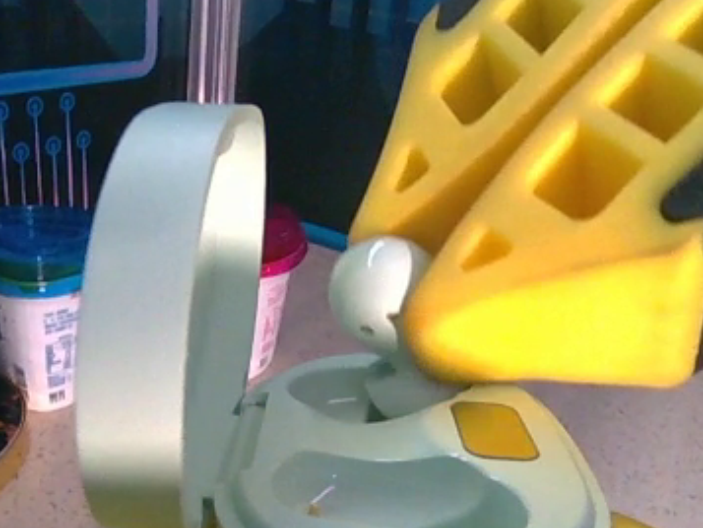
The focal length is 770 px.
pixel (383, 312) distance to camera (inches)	3.7
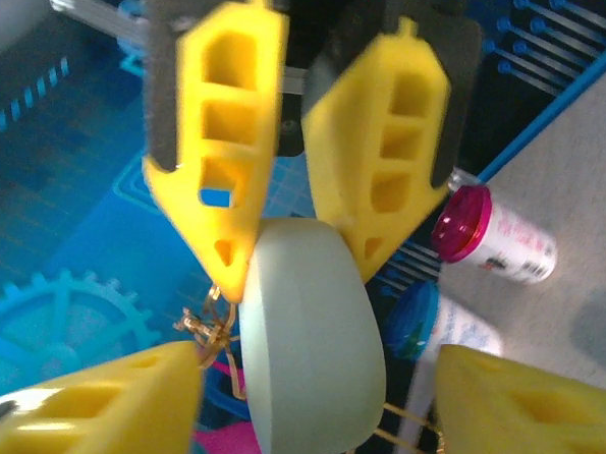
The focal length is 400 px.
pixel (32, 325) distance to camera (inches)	22.3
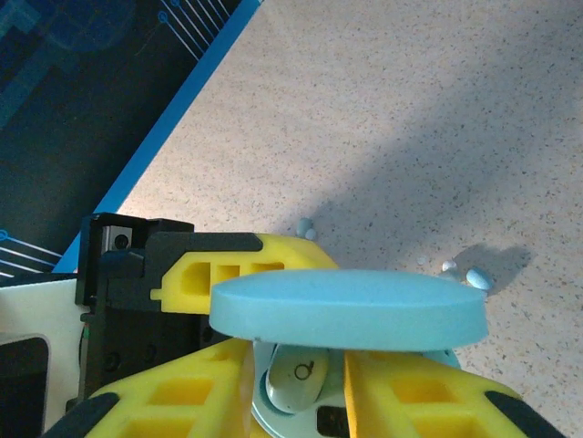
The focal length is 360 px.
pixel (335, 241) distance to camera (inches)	15.0
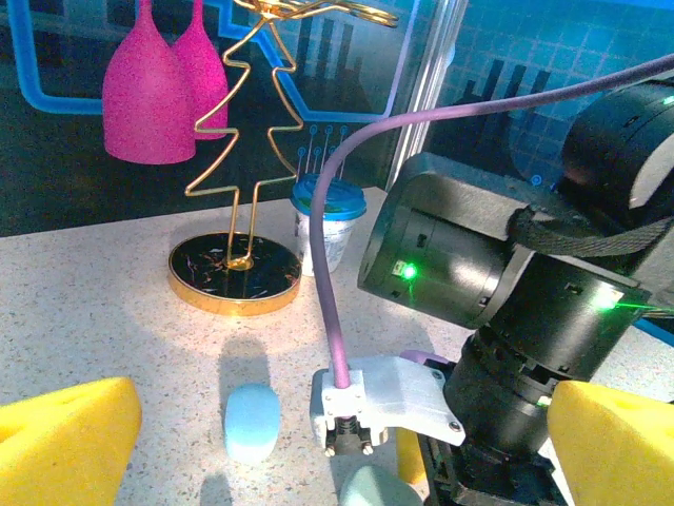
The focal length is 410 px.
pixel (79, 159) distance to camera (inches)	19.1
